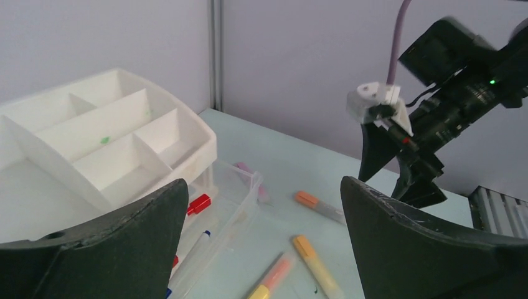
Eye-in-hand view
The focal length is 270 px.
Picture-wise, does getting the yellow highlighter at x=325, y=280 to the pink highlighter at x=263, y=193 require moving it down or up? up
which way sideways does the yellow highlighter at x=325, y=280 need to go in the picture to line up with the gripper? left
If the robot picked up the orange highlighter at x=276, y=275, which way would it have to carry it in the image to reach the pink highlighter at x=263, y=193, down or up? up
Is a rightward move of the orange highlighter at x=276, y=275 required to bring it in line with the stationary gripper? nope
